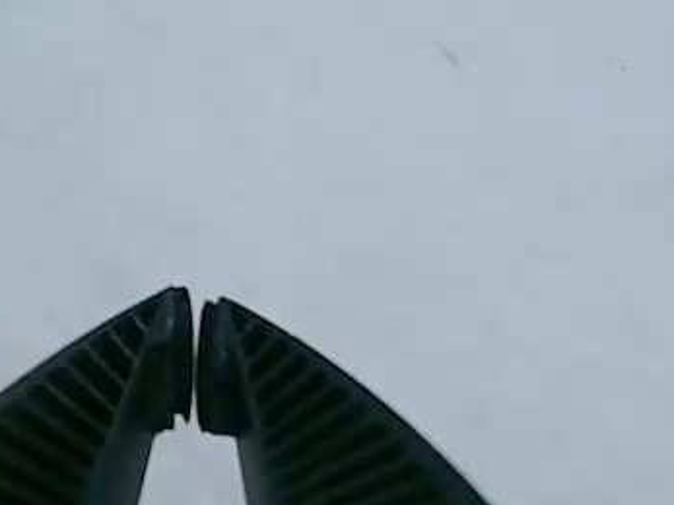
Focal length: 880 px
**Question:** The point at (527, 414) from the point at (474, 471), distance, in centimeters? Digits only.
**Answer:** 2.2

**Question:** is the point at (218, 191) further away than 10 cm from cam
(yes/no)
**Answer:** Yes

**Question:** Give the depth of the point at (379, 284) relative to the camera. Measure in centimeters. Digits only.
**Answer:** 26.9

